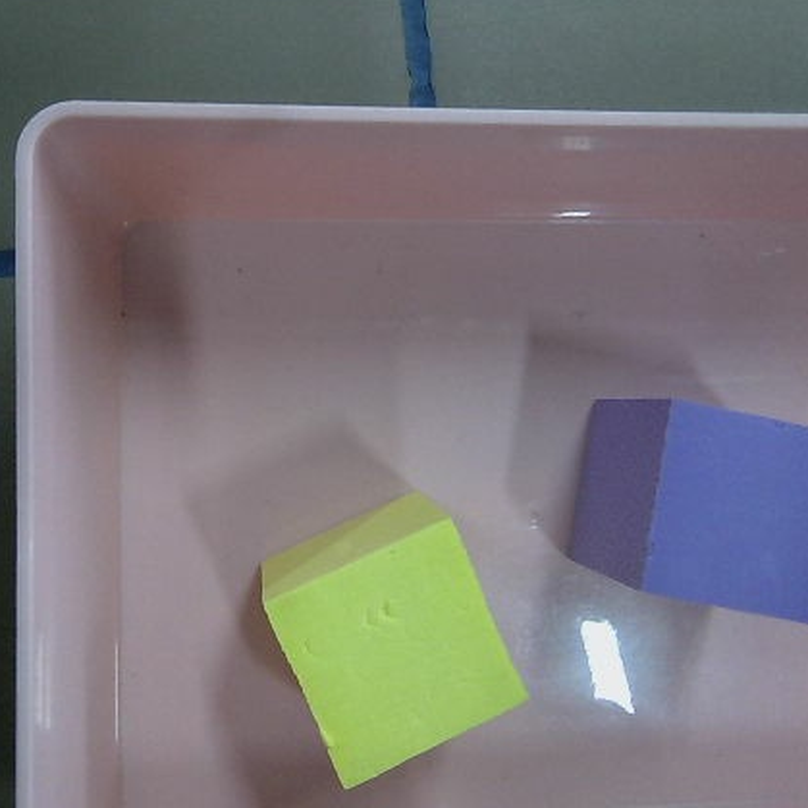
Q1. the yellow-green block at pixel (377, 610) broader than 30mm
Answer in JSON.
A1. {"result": true}

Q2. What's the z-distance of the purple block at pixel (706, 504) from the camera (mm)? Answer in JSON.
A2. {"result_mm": 284}

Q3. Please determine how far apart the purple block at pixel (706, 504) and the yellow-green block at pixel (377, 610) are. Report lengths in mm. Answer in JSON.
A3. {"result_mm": 110}

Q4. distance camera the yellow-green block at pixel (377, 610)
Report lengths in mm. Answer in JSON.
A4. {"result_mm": 275}

